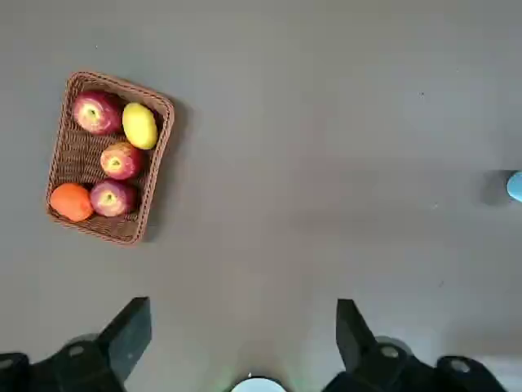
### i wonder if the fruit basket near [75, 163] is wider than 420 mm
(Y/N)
N

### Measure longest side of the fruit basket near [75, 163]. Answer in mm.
297 mm

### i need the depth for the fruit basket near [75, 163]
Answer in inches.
24 in

